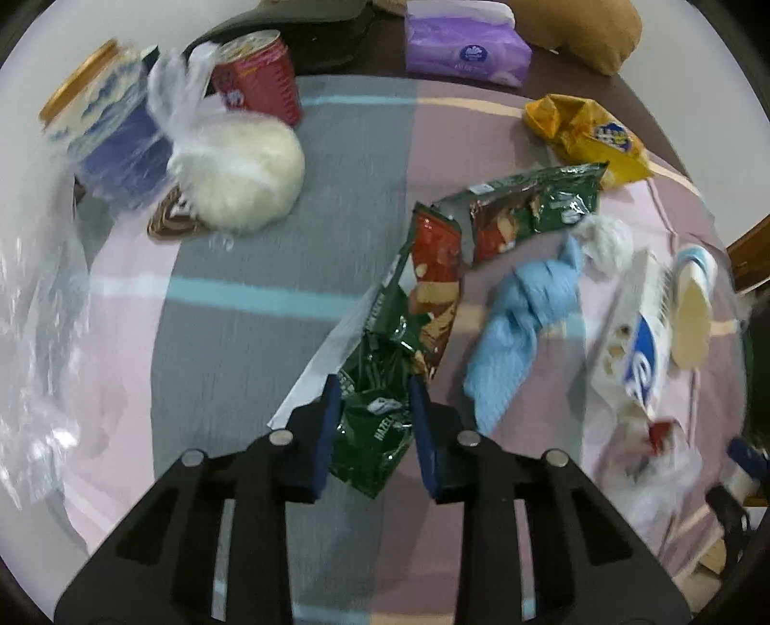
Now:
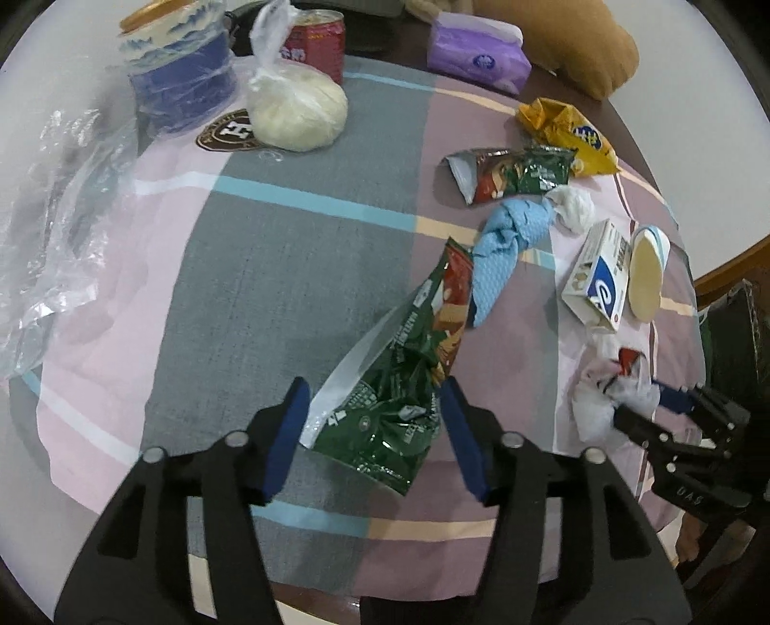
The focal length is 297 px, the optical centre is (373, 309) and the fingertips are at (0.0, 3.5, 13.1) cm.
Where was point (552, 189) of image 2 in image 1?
[579, 221]
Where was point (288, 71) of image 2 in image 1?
[212, 136]
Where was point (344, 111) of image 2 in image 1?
[299, 164]
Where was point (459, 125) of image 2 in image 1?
[453, 145]
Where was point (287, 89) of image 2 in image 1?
[216, 160]
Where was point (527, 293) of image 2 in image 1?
[548, 382]
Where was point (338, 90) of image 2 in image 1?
[286, 138]
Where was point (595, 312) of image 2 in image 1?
[630, 401]
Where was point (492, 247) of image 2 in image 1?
[501, 345]
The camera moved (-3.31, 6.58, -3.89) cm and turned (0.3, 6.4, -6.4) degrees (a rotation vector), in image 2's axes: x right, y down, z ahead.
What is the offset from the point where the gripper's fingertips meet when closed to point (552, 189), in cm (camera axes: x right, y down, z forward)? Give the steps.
Match in image 1: (579, 221)
Lens distortion: too large to triangulate
Estimated depth ≈ 22.9 cm
Right of the camera ≈ 17.1 cm
Down from the camera ≈ -11.5 cm
Offset = (right, down, depth) - fingertips = (17.1, -11.5, 22.9) - (0.0, 3.5, 13.1) = (17.1, -15.0, 9.8) cm
Between the fingers? no
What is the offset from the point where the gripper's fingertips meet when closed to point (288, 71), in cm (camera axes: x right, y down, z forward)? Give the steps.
Match in image 1: (212, 136)
Lens distortion: significant, but it mostly cancels in the depth
Without the rotation = (212, 136) rotated by (-0.3, -6.4, 6.4) degrees = (189, 107)
Parallax in x = 189 - 288 = -99 px
Pixels from centre = 189 - 373 = -184 px
Depth = (focal length · move right - pixels from centre · move ahead) / parallax = (297 · (-3.31) - (-184) · (-3.89)) / (-99) = (-983.07 - 715.76) / (-99) = -1698.83 / (-99) = 17.2 cm
Right of the camera ≈ -6.8 cm
Down from the camera ≈ -19.0 cm
Offset = (right, down, depth) - fingertips = (-6.8, -19.0, 17.2) - (0.0, 3.5, 13.1) = (-6.8, -22.5, 4.1) cm
Between the fingers? no
